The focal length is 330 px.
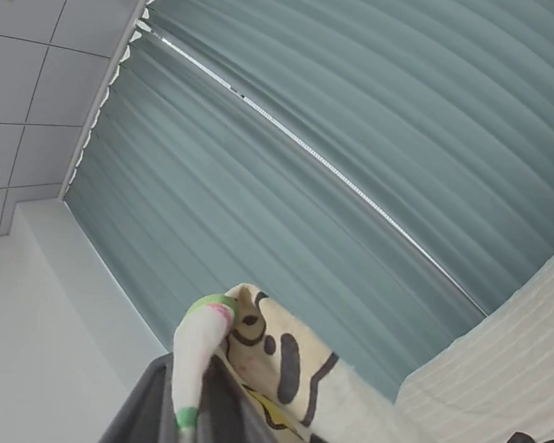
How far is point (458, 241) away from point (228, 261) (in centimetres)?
118.8

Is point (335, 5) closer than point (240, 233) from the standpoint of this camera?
Yes

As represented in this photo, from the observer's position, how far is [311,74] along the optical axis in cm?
152.9

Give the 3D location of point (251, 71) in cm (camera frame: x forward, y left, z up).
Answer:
(164.1, 10.5, 78.3)

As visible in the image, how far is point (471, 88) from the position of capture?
4.198 feet

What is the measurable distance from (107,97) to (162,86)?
583 mm

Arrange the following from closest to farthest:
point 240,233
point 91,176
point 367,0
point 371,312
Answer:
point 367,0
point 371,312
point 240,233
point 91,176

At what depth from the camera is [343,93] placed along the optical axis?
1490 millimetres

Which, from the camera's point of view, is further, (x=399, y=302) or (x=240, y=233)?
(x=240, y=233)

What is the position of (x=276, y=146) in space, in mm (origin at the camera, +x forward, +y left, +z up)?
(1671, -6, 375)

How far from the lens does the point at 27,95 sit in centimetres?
160.7

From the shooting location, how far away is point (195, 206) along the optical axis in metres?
1.950

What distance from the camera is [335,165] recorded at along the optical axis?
1.565m

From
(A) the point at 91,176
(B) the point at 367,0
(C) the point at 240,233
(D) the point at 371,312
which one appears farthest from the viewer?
(A) the point at 91,176

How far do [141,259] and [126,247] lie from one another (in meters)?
0.175

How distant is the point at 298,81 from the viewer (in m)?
1.558

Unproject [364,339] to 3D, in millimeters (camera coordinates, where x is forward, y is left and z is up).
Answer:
(1656, -450, -582)

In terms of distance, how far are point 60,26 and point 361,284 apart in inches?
87.53

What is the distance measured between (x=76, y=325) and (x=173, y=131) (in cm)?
148.6

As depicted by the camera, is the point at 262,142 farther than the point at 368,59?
Yes

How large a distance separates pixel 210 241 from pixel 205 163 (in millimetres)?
468

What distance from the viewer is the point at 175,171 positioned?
1.966m

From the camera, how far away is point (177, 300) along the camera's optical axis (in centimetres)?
212.5
